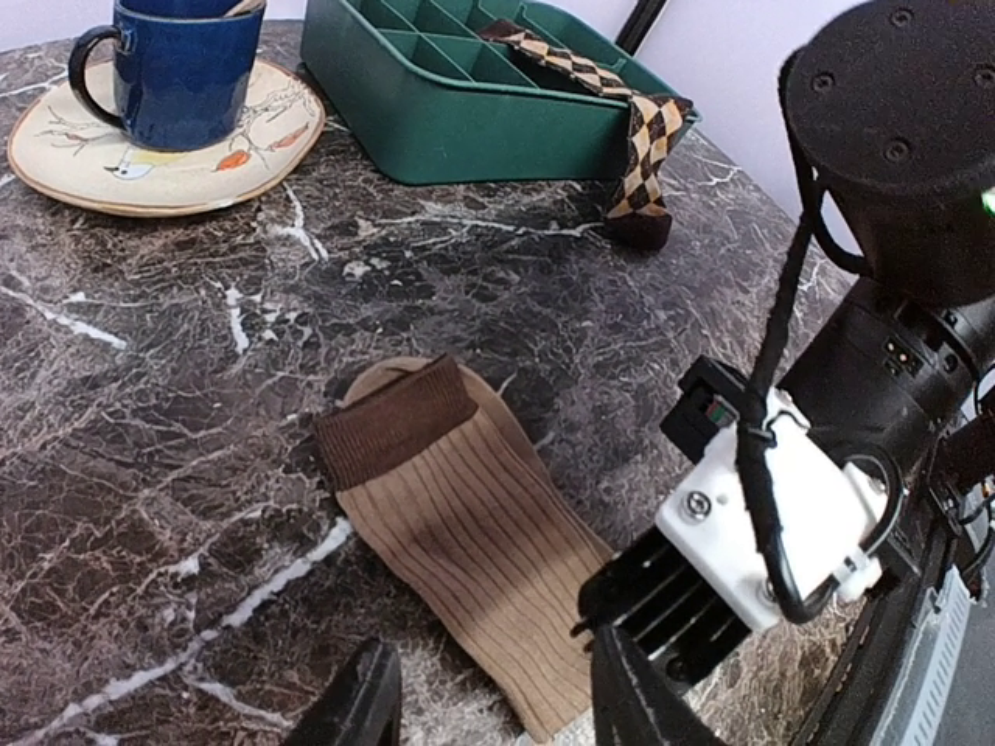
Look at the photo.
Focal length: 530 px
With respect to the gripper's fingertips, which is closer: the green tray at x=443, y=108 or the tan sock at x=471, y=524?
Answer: tan sock
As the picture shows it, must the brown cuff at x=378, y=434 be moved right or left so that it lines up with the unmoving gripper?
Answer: right
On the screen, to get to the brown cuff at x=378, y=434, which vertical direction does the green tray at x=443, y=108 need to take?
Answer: down
